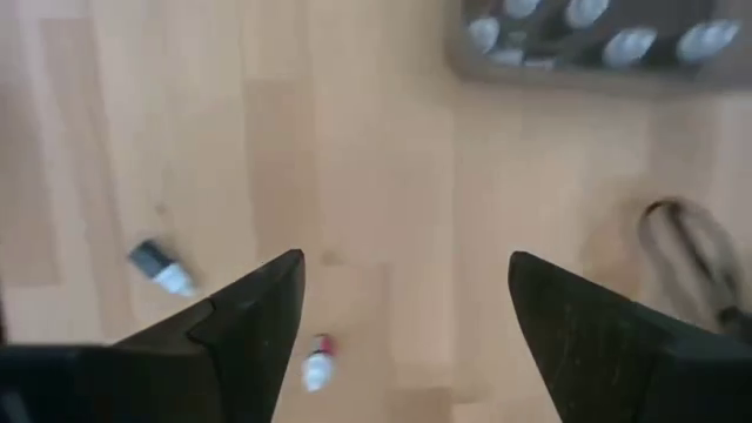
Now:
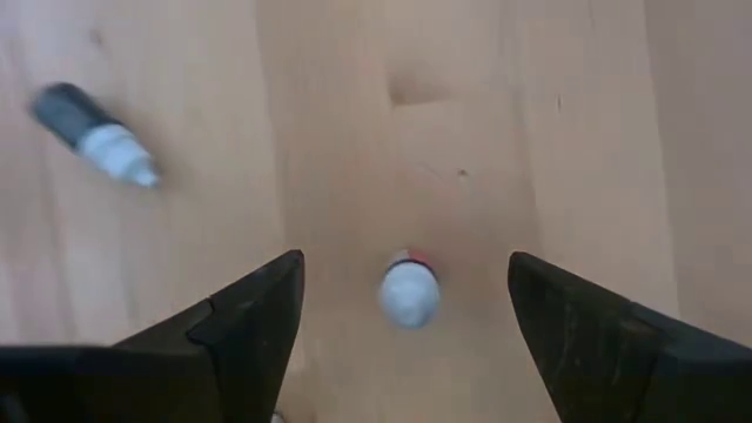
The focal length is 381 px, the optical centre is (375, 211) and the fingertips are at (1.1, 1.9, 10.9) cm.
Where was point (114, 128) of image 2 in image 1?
[172, 267]
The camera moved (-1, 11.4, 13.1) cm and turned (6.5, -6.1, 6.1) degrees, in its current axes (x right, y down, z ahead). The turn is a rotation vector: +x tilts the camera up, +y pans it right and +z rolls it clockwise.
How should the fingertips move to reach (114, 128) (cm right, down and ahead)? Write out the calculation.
In image 1: (172, 267)
Lens distortion: small
With the camera's turn undone = (172, 267) rotated by (-6.5, 6.1, -6.1) degrees = (226, 327)
Shift in y = 327 - 128 = 199 px
Pixels from centre = 327 - 211 = 116 px
Depth = (focal length * move down - pixels from centre * move ahead) / shift = (381 * 11.4 - 116 * 13.1) / 199 = (4343.4 - 1519.6) / 199 = 2823.8 / 199 = 14.2 cm
Right of the camera = (x - centre x) * depth / focal length = (114 - 375) * 14.2 / 381 = -9.7 cm
Down from the camera = (y - centre y) * depth / focal length = (128 - 211) * 14.2 / 381 = -3.1 cm
Offset = (right, down, depth) - fingertips = (-9.7, -3.1, 14.2) - (1.1, 1.9, 10.9) = (-10.8, -5.0, 3.3) cm
If I closed now, would that point be between the fingertips? no
